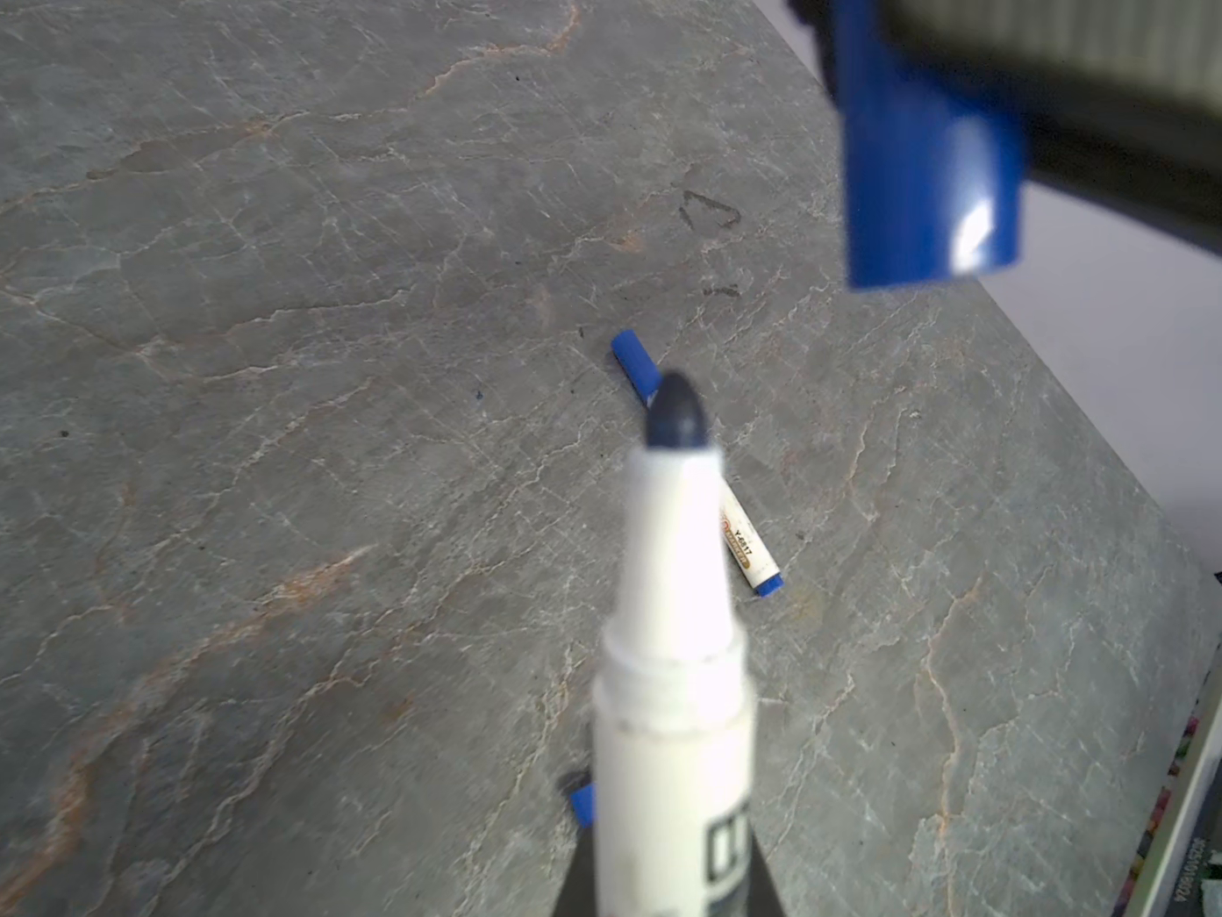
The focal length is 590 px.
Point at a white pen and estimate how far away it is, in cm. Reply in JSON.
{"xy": [673, 839], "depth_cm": 4.7}
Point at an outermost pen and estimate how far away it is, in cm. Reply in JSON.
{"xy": [632, 356], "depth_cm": 28.8}
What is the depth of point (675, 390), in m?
0.04
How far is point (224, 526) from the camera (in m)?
0.20
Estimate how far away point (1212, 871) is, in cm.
30.1
